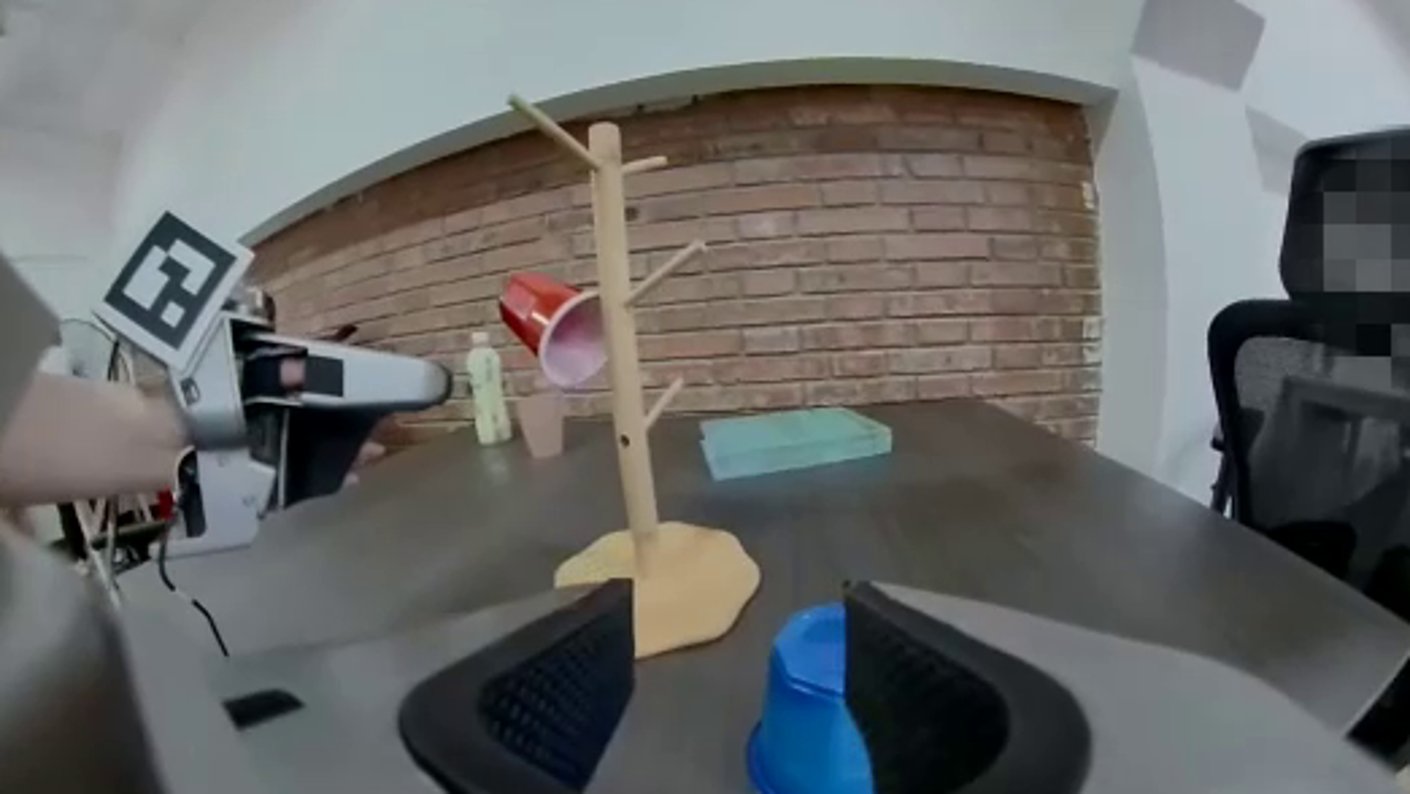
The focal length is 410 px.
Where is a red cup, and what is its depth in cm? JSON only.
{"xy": [555, 317], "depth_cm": 25.2}
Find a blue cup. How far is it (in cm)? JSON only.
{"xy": [808, 749], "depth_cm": 11.9}
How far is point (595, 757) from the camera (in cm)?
8.1
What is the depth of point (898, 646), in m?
0.077
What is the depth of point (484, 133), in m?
0.748
